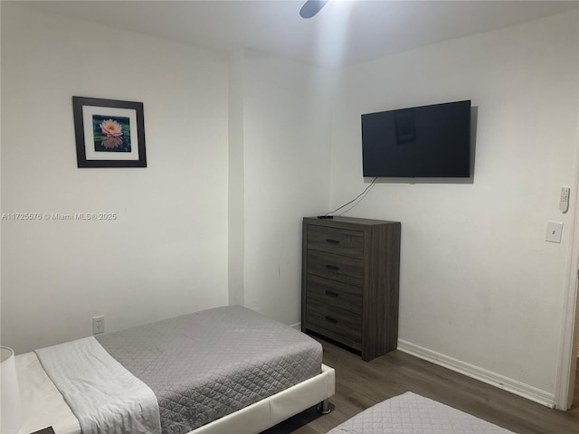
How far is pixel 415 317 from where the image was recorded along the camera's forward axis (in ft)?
10.7

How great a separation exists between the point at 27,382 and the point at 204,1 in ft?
7.19

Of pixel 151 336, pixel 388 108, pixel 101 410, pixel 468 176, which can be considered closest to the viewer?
pixel 101 410

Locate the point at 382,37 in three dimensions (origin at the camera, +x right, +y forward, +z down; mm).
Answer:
(672, 2885, -1302)

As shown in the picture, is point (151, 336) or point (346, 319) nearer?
point (151, 336)

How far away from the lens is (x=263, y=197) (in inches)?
132

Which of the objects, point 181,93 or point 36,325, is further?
point 181,93

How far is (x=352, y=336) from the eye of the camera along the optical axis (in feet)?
10.6

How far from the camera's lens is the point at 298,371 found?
88.7 inches

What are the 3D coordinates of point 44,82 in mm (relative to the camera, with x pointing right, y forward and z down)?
(-1528, 2484, -839)

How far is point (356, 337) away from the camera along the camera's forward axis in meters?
3.19

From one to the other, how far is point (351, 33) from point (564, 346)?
8.14ft

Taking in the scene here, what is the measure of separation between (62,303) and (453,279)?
9.09 ft

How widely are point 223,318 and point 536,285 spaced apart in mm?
2066

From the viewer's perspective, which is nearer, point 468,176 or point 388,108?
point 468,176

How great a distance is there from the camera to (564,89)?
2.41 m

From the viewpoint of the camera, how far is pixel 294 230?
360 cm

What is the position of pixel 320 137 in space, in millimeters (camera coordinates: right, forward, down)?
(293, 3736, -744)

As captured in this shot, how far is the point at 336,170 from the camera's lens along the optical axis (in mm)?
3814

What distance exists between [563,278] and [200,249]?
2.55 meters

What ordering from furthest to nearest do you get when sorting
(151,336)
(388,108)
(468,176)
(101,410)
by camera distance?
(388,108)
(468,176)
(151,336)
(101,410)

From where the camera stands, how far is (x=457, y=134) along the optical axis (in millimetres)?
2795

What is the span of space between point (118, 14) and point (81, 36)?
12.1 inches
